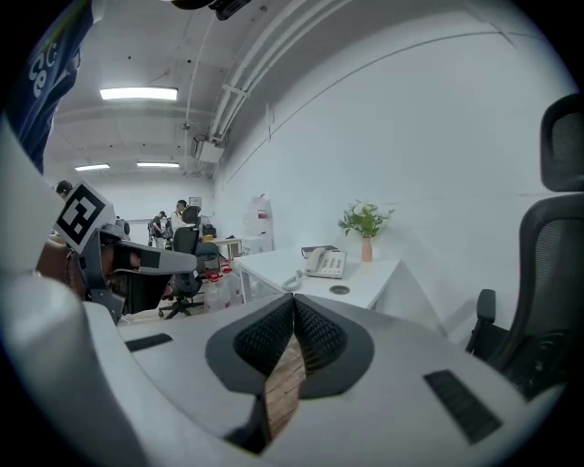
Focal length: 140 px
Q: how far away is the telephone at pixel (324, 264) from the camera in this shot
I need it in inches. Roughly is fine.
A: ~23 inches.
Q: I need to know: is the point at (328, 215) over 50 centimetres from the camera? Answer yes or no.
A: Yes.
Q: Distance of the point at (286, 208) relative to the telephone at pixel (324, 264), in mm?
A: ~935 millimetres.
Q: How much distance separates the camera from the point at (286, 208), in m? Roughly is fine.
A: ~1.42 metres.
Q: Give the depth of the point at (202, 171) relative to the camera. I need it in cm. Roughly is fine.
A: ~479 centimetres.
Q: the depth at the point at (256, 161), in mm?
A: ~1966 millimetres.
